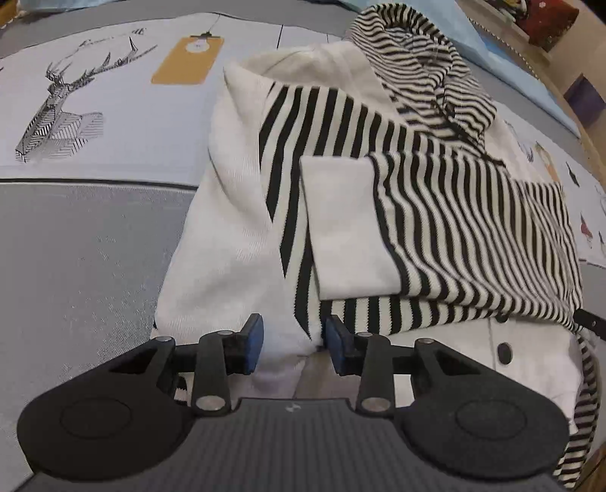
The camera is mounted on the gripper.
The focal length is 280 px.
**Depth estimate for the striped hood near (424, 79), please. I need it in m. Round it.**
About 0.30 m.

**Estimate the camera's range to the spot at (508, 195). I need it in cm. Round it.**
About 23 cm.

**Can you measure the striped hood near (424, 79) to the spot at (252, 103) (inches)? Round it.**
approx 10 in

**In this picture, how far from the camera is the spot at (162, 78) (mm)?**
233 mm from the camera.

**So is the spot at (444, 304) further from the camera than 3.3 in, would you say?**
yes

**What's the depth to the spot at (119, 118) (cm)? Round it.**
Somewhere near 21 cm.

